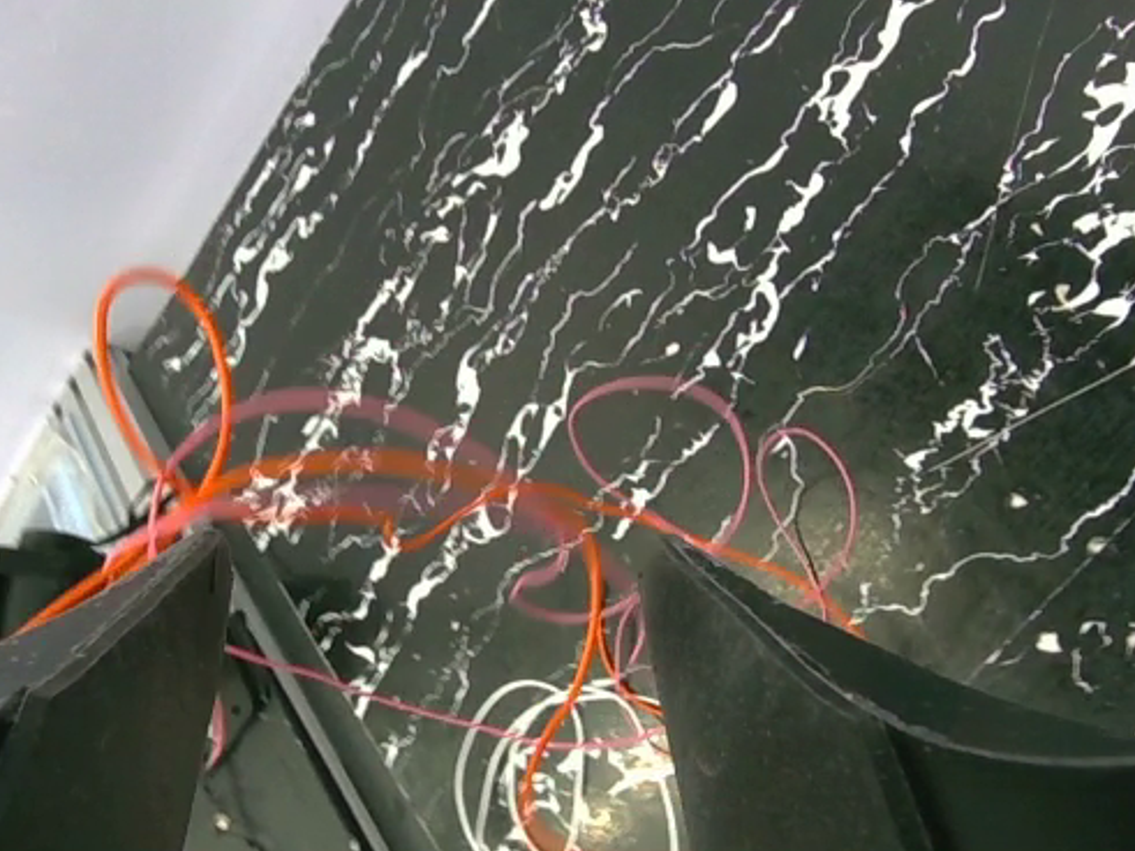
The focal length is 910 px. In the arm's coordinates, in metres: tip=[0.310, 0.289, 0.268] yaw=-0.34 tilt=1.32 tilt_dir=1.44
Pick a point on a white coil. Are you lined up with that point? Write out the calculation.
White coil: at (555, 805)
Spot straight below the gripper: (874, 677)
Offset right in the image ≈ -0.144 m
Offset up in the image ≈ -0.045 m
Image right, in the arm's axes = (cos(yaw), sin(yaw)) = (cos(-0.34), sin(-0.34)) = (0.943, -0.333)
Image up, in the arm's axes = (-sin(yaw), cos(yaw)) = (0.333, 0.943)
Move = offset right × image right + offset up × image up = -0.144 × (0.943, -0.333) + (-0.045) × (0.333, 0.943) = (-0.151, 0.006) m
Goal = tip + move = (0.310, 0.289) + (-0.151, 0.006) = (0.159, 0.295) m
Length of the move = √((-0.151)² + 0.006²) = 0.151 m
Lined up (within 0.02 m)? 0.151 ≥ 0.02, so no
